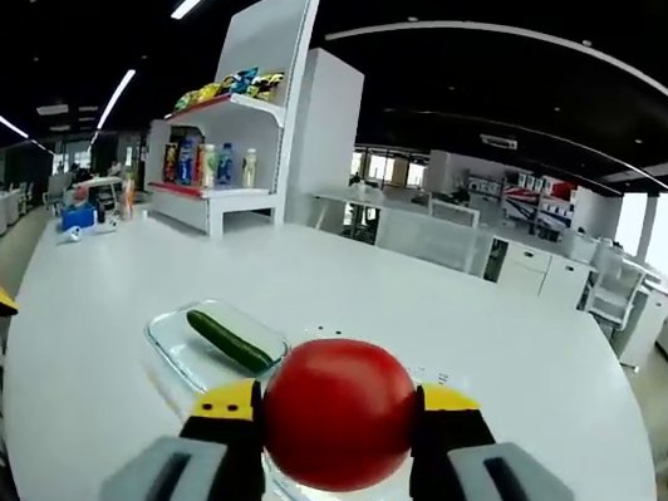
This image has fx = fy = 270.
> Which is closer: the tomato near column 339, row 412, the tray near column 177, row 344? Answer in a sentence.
The tomato is the nearer one.
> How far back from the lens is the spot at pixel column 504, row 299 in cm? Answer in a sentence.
That's 67.0cm.
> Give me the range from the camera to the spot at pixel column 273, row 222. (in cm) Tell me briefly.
Looks like 120.6cm.
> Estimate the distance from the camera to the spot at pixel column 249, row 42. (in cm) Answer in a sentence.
I'd estimate 110.1cm.
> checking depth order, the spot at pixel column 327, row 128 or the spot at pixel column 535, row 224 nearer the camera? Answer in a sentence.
The nearer one is the spot at pixel column 327, row 128.
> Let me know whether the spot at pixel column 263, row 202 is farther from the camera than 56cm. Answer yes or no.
yes
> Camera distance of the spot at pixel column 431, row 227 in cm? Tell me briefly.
97.1cm from the camera.
